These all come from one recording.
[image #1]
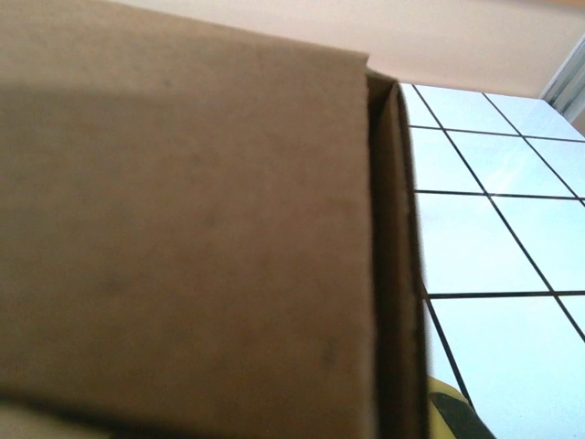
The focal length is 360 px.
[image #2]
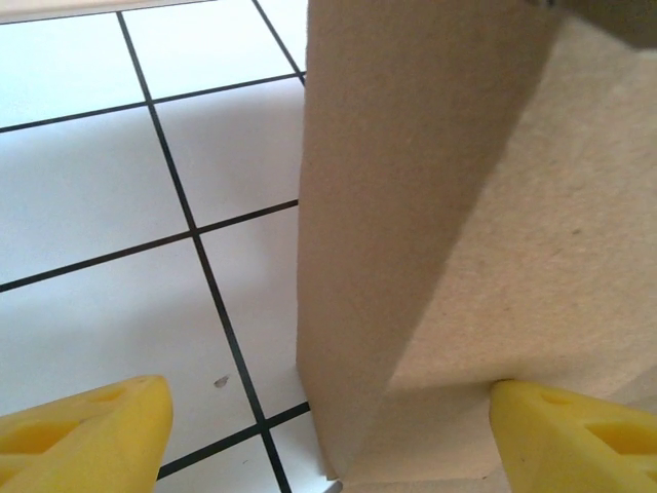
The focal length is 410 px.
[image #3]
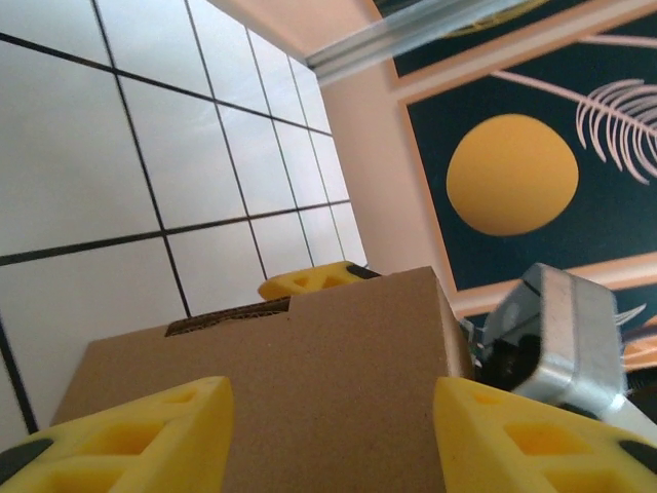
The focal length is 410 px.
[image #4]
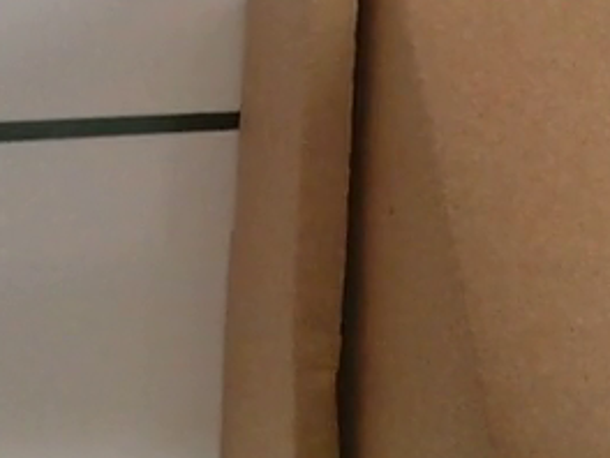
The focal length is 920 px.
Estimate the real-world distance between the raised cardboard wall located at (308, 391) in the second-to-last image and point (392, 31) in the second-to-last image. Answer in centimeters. 60.2 cm
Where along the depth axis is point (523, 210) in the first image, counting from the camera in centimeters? 30.9 cm
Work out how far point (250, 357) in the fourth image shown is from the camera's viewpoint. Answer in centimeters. 16.0 cm
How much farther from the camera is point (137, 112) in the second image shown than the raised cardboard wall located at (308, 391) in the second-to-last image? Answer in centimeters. 11.0 cm
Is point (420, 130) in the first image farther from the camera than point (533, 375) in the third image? yes
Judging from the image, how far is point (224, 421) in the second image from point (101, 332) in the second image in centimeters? 6.7 cm
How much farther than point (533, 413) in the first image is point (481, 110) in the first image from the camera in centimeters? 23.7 cm
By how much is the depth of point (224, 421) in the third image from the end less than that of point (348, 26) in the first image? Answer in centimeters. 26.0 cm
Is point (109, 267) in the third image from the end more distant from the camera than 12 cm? yes
